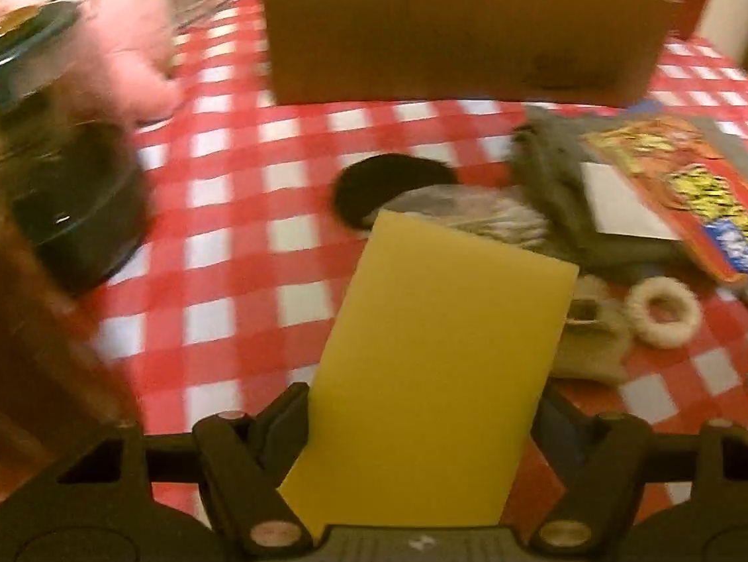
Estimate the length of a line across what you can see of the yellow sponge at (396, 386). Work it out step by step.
Real size: about 6.6 cm
Edges: (320, 362), (530, 428)
Size in pixels = sqrt((530 - 320)^2 + (428 - 362)^2) = 220 px
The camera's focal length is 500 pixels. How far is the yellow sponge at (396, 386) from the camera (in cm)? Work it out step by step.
Depth = focal length * real size / size in pixels = 500 * 6.6 / 220 = 15.0 cm
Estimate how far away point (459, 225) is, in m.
0.28
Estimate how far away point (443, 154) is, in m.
0.36
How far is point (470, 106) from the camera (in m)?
0.40
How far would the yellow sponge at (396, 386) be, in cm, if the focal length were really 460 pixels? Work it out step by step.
Depth = focal length * real size / size in pixels = 460 * 6.6 / 220 = 13.8 cm
